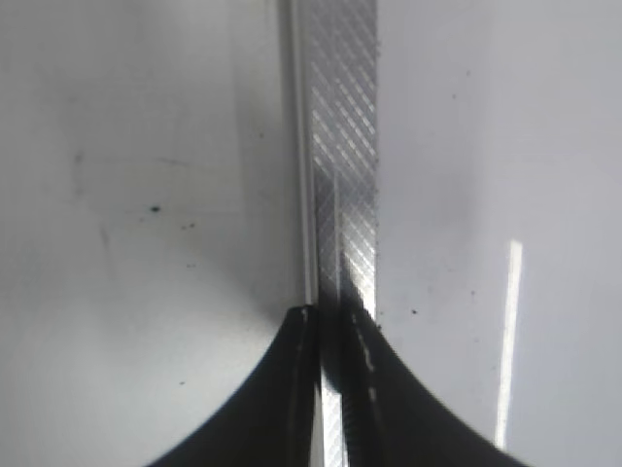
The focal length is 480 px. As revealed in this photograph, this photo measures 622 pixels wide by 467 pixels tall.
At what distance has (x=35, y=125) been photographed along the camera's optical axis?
10.3cm

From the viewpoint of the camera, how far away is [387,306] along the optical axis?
0.429 feet

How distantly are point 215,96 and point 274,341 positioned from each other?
2.22 inches

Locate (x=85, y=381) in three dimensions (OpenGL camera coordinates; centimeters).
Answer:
(-5.7, -4.1, -12.1)

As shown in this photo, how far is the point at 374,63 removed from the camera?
11.0cm

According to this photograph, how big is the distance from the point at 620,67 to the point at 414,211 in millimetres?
66

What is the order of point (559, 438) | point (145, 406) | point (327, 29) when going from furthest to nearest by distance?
1. point (559, 438)
2. point (145, 406)
3. point (327, 29)

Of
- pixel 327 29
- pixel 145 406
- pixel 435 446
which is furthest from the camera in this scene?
pixel 145 406

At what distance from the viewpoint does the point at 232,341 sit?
12.7cm

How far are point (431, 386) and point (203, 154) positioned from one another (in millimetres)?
93

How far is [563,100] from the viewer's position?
0.412ft

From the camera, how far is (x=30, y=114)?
0.10 metres

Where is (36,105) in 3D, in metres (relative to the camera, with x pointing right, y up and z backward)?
(-0.058, 0.024, -0.102)

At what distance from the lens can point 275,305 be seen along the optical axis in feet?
0.42

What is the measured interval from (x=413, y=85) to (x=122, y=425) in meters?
0.11

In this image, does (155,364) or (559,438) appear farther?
(559,438)

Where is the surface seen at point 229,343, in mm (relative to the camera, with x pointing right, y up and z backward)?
(-22, -34, -127)

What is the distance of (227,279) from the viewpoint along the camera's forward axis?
0.12 m

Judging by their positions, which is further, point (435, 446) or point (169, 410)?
point (169, 410)

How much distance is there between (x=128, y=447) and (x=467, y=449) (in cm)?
9.9

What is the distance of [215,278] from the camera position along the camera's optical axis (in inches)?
4.78

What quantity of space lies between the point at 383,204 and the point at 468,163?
2.5cm

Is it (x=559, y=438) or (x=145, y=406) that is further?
(x=559, y=438)
